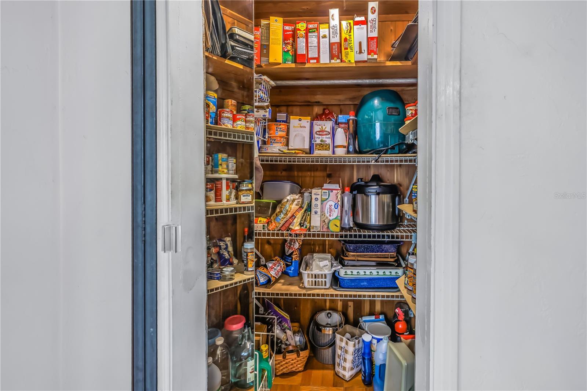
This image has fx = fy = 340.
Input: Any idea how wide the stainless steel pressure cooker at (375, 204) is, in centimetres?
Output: 30 centimeters.
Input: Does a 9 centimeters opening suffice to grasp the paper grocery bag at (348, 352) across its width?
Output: No.
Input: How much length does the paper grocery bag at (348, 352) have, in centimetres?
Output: 30 centimeters.
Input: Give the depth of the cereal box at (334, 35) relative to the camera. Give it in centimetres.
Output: 185 centimeters.
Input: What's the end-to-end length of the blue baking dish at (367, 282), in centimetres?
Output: 32 centimeters.
